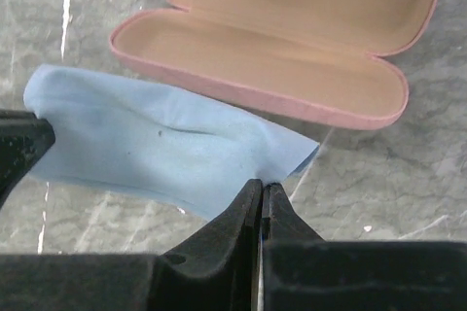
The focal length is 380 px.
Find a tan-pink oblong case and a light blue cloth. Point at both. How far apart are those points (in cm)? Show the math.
Tan-pink oblong case: at (293, 5), depth ≈ 21.7 cm
Light blue cloth: at (154, 141), depth ≈ 15.9 cm
Difference in the image plane ≈ 9.8 cm
Depth difference = 21.7 − 15.9 = 5.8 cm
Straight-line distance = √(difference in the image plane² + depth difference²) = √(9.8² + 5.8²) = 11.4 cm
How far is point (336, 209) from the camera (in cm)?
23.2
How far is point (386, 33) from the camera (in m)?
0.213
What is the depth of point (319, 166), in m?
0.233
